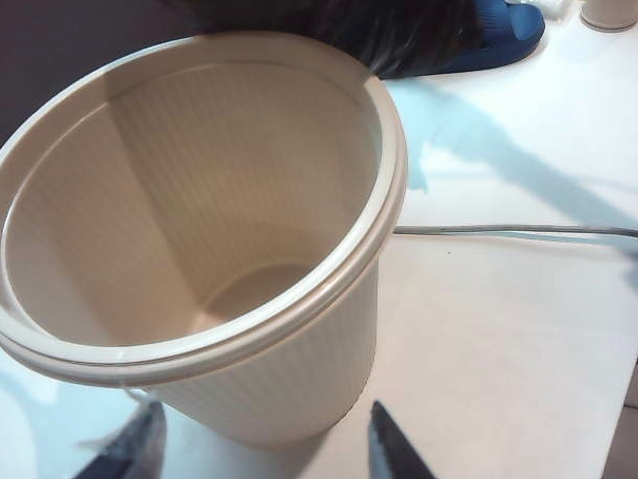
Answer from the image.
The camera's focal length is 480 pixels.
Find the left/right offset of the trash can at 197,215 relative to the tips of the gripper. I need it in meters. 0.096 meters left.
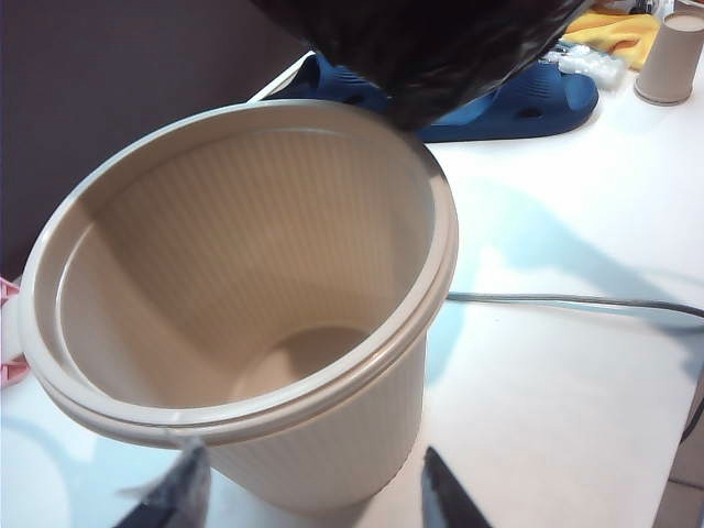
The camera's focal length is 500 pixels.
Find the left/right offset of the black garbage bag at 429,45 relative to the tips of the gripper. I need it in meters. 0.043 meters right.
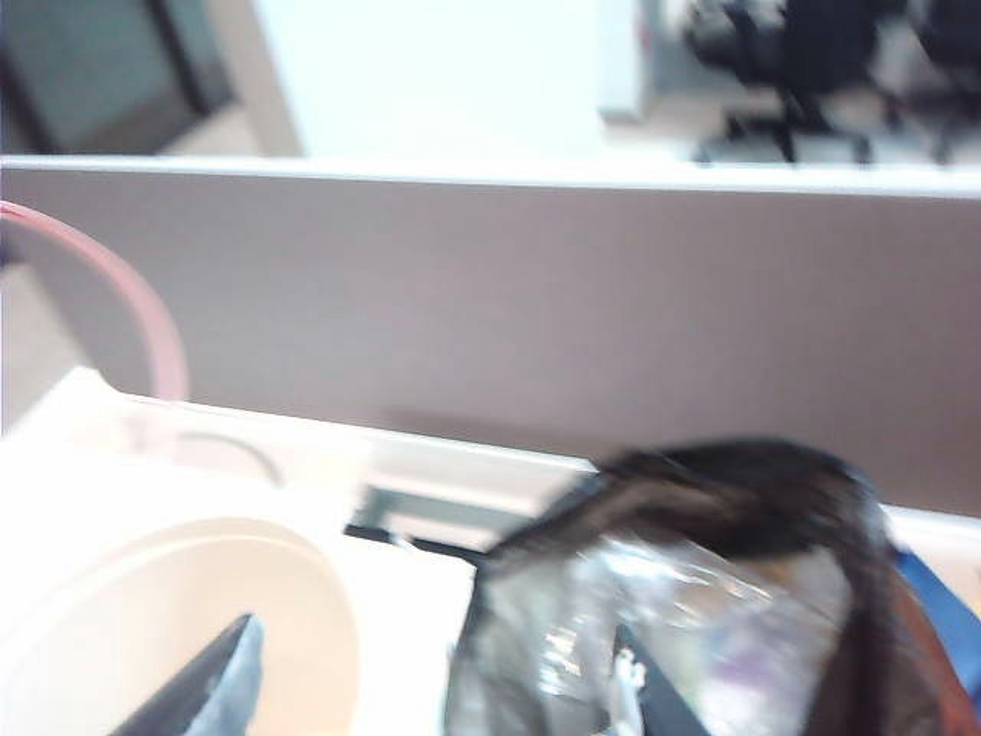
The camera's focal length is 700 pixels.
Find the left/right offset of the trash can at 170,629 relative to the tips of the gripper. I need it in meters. 0.211 meters left.
